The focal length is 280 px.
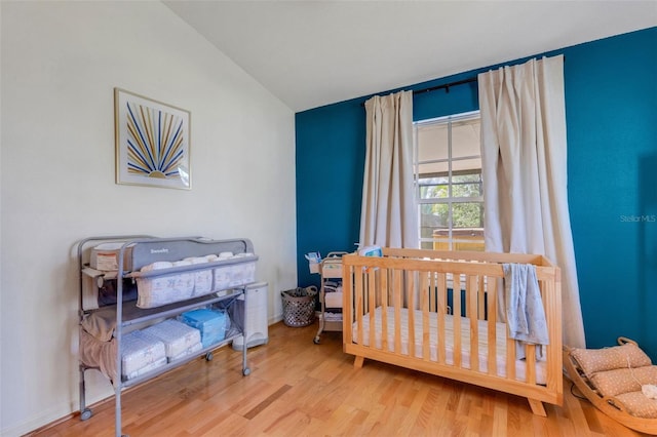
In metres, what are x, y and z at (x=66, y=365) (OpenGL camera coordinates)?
(-1.48, -0.83, -1.61)

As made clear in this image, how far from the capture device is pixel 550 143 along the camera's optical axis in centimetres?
201

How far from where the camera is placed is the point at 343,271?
210 cm

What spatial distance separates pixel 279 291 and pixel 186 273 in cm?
163

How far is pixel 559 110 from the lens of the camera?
204 centimetres

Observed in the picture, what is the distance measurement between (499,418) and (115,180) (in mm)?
2648

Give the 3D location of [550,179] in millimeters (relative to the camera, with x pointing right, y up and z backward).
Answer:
(1572, 280, -2010)

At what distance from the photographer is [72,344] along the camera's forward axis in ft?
5.35

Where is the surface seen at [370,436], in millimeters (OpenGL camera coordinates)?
(205, -1074, -1398)

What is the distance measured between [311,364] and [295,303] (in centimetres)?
78

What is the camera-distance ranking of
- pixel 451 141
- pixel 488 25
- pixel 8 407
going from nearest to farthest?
1. pixel 8 407
2. pixel 488 25
3. pixel 451 141

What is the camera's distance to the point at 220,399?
1710mm

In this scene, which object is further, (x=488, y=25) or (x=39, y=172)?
(x=488, y=25)

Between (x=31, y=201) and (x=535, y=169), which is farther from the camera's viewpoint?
(x=535, y=169)

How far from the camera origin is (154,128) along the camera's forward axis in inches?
79.1

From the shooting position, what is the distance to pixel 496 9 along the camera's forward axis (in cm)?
180

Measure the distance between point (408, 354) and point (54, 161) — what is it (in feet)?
7.88

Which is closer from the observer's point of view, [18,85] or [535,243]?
[18,85]

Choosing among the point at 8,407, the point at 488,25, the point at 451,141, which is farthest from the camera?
the point at 451,141

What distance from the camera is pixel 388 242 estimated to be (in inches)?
104

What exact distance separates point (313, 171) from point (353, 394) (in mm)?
2196

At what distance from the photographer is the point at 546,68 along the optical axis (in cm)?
204

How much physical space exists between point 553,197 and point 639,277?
28.9 inches
